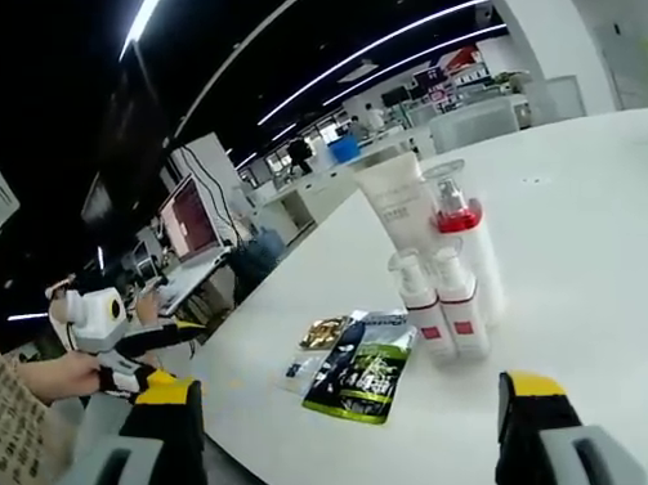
- the spot at x=285, y=287 z-depth (cm): 62.2
- farther object (the bottles @ x=463, y=314 | the spot at x=527, y=94): spot at x=527, y=94
- distance from the spot at x=438, y=408 to the sachets @ x=357, y=362 (cm): 11.7
- 3D dist the bottles @ x=463, y=314 to the spot at x=378, y=34 (cm): 475.8
- the sachets @ x=357, y=362 z-depth (cm): 28.6
- distance camera to the spot at x=508, y=358 (cm): 18.3
